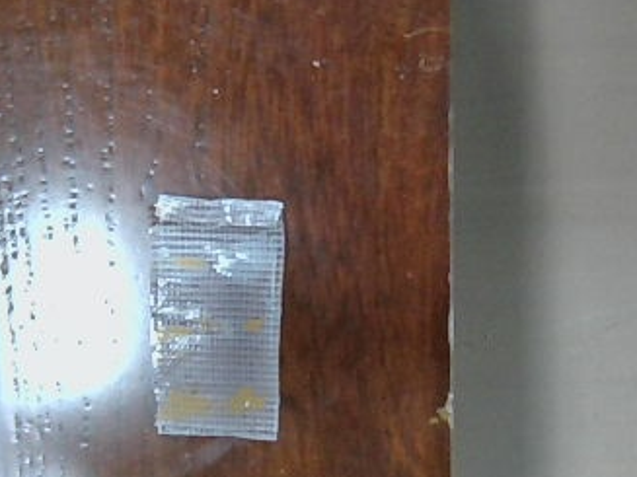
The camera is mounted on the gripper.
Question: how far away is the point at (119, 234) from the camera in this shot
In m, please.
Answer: 0.209 metres

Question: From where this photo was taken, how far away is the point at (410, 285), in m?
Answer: 0.211 metres

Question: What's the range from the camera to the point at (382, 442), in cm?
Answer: 21.5 centimetres

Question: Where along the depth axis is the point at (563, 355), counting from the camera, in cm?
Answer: 40.3 centimetres

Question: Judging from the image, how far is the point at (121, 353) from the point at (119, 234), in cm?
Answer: 2.8 centimetres

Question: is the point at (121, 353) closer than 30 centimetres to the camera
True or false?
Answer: true

